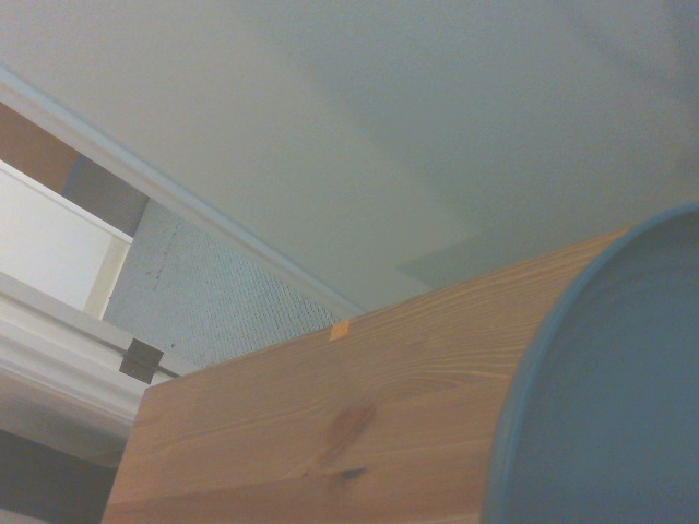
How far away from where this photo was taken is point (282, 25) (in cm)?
68.9

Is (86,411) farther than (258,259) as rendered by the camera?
Yes

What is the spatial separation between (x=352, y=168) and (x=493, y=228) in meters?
0.214

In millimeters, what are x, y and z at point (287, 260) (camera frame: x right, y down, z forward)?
(-92, -15, 1030)

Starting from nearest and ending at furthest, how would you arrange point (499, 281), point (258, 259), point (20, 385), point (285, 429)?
1. point (499, 281)
2. point (285, 429)
3. point (258, 259)
4. point (20, 385)

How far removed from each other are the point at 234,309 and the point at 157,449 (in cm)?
157.3

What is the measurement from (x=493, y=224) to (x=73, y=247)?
2567 mm

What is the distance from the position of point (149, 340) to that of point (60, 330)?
0.845 meters

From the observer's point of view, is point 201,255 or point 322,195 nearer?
point 322,195

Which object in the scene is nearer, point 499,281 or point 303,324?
point 499,281

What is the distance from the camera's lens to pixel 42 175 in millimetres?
4749

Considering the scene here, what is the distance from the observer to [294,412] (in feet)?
1.768

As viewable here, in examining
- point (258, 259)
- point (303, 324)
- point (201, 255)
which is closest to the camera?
point (258, 259)

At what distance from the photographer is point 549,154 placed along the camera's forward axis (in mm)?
777

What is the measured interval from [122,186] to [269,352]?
3519mm

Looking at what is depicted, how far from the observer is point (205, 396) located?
2.126 ft

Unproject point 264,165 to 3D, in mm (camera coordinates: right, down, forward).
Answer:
(-107, -137, 863)

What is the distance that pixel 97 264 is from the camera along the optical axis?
10.157 feet

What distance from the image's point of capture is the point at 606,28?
2.091 ft

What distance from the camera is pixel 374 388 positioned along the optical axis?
48.9 cm

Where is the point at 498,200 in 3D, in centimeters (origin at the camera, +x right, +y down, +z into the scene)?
(19.6, -9.0, 85.5)

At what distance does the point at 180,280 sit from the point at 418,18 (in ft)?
6.963

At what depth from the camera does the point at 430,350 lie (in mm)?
469
